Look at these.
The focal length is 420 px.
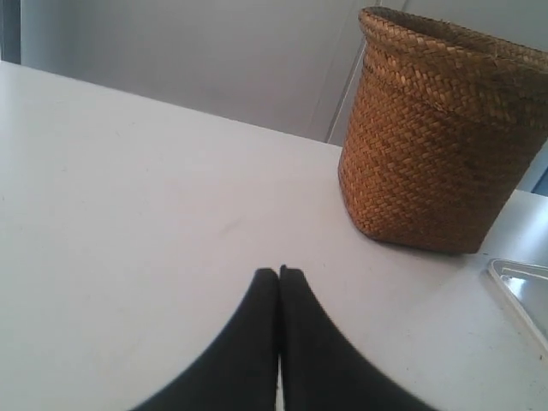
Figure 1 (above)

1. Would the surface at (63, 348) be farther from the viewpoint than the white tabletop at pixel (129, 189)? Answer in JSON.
{"answer": false}
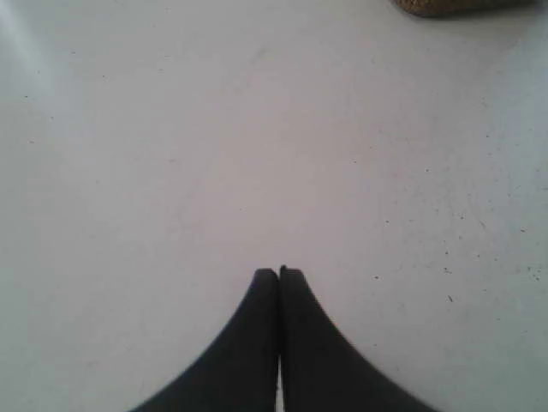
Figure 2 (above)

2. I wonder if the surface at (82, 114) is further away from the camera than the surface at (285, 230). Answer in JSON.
{"answer": true}
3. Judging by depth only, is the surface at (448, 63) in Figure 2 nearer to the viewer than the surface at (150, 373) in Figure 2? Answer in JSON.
{"answer": false}
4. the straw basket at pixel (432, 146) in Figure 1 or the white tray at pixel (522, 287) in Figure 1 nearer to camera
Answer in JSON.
{"answer": "straw basket"}
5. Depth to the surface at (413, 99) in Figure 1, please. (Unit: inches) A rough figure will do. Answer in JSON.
{"answer_in": 16}
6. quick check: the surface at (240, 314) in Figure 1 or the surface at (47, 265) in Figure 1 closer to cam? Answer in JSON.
{"answer": "surface at (240, 314) in Figure 1"}
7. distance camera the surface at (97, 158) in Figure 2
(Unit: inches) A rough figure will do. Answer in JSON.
{"answer_in": 12}
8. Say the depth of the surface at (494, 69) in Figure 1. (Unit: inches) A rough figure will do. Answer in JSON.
{"answer_in": 14}
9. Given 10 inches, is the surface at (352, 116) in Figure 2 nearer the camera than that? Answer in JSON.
{"answer": false}
